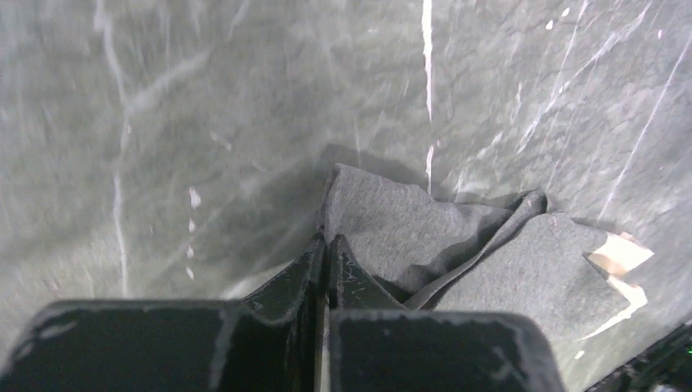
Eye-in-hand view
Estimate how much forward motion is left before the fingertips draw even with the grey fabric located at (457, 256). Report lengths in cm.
1.8 cm from the fingertips.
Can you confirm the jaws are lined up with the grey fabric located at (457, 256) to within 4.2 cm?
No
